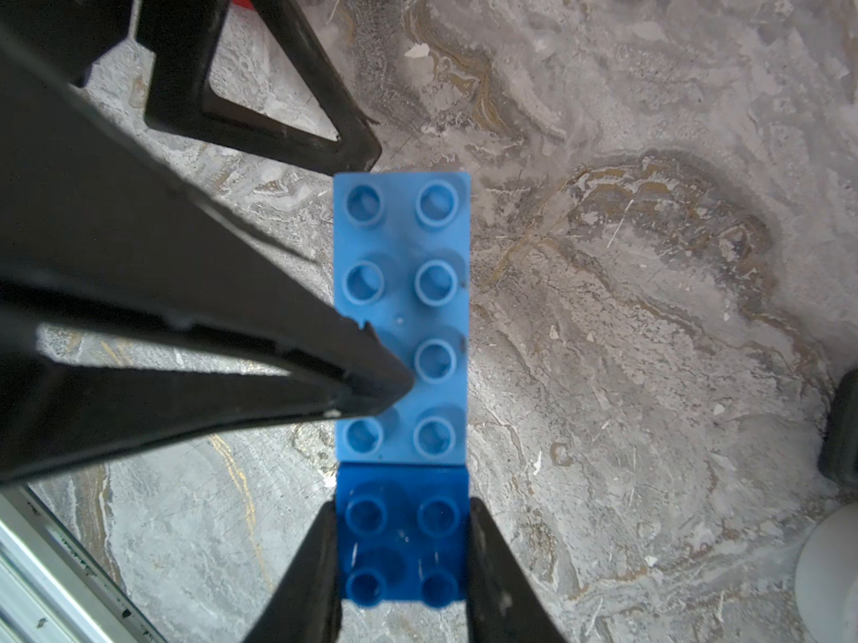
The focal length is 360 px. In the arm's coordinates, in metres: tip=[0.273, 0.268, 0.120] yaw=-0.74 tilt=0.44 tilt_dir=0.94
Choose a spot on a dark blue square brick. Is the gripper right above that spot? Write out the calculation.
Dark blue square brick: pixel (399, 548)
Spot straight below the gripper: (406, 522)
Offset right in the image ≈ -0.001 m
Offset up in the image ≈ 0.000 m
Image right, in the arm's axes = (cos(yaw), sin(yaw)) = (cos(-0.74), sin(-0.74)) = (0.738, -0.674)
Image up, in the arm's axes = (-sin(yaw), cos(yaw)) = (0.674, 0.738)
Move = offset right * image right + offset up * image up = -0.001 * (0.738, -0.674) + 0.000 * (0.674, 0.738) = (-0.001, 0.001) m
Goal = tip + move = (0.273, 0.268) + (-0.001, 0.001) = (0.272, 0.269) m
Length of the move = sqrt((-0.001)^2 + 0.001^2) = 0.001 m
Lined up (within 0.02 m)? 0.001 < 0.02, so yes
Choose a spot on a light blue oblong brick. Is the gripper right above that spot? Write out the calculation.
Light blue oblong brick: pixel (436, 207)
Spot straight below the gripper: (406, 522)
Offset right in the image ≈ 0.007 m
Offset up in the image ≈ 0.075 m
Image right, in the arm's axes = (cos(yaw), sin(yaw)) = (cos(-0.74), sin(-0.74)) = (0.738, -0.674)
Image up, in the arm's axes = (-sin(yaw), cos(yaw)) = (0.674, 0.738)
Move = offset right * image right + offset up * image up = 0.007 * (0.738, -0.674) + 0.075 * (0.674, 0.738) = (0.056, 0.051) m
Goal = tip + move = (0.273, 0.268) + (0.056, 0.051) = (0.329, 0.319) m
Length of the move = sqrt(0.056^2 + 0.051^2) = 0.076 m
Lined up (within 0.02 m)? 0.076 >= 0.02, so no
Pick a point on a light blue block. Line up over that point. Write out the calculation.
Light blue block: pixel (439, 249)
Spot straight below the gripper: (406, 522)
Offset right in the image ≈ 0.008 m
Offset up in the image ≈ 0.065 m
Image right, in the arm's axes = (cos(yaw), sin(yaw)) = (cos(-0.74), sin(-0.74)) = (0.738, -0.674)
Image up, in the arm's axes = (-sin(yaw), cos(yaw)) = (0.674, 0.738)
Move = offset right * image right + offset up * image up = 0.008 * (0.738, -0.674) + 0.065 * (0.674, 0.738) = (0.050, 0.043) m
Goal = tip + move = (0.273, 0.268) + (0.050, 0.043) = (0.323, 0.311) m
Length of the move = sqrt(0.050^2 + 0.043^2) = 0.066 m
Lined up to begin with (within 0.02 m)? 0.066 >= 0.02, so no
